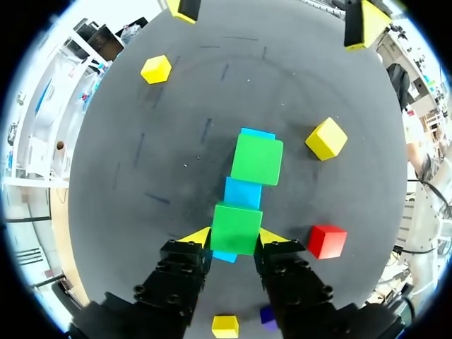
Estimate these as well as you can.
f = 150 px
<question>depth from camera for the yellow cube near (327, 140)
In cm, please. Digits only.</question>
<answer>11.9</answer>
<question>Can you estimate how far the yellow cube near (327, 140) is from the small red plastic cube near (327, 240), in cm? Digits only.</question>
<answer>9.6</answer>
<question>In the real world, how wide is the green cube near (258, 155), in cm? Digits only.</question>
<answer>3.0</answer>
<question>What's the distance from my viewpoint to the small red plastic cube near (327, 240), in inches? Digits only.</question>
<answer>4.4</answer>
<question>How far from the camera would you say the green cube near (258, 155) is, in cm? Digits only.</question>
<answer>9.2</answer>
